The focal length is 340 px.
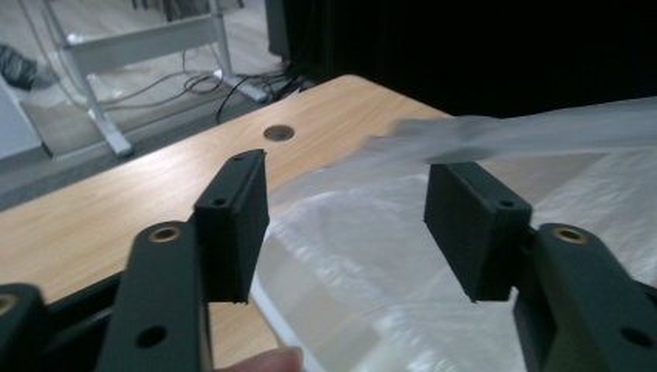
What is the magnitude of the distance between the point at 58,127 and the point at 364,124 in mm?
1759

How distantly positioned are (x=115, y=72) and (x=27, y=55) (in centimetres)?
46.8

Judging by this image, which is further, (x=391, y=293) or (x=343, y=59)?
(x=343, y=59)

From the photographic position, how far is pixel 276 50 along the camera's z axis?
6.869 feet

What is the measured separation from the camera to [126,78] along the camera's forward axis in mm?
2067

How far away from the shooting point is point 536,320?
0.07 meters

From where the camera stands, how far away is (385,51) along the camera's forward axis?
59.79 inches

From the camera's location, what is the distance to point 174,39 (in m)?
1.69

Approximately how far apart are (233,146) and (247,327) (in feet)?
0.94

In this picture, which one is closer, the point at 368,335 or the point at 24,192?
the point at 368,335

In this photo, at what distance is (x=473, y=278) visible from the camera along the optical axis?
0.09 metres

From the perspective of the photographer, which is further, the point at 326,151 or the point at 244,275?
the point at 326,151

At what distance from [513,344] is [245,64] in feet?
7.49

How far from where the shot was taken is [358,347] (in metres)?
0.28

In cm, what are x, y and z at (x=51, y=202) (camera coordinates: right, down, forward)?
(-33.8, 2.0, 40.8)

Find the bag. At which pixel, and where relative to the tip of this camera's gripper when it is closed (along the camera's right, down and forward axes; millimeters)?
[371,256], offset (39, 77, 239)

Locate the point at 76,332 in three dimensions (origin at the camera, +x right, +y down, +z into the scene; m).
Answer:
(-0.046, 0.027, 0.062)

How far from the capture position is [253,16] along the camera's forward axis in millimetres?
3053
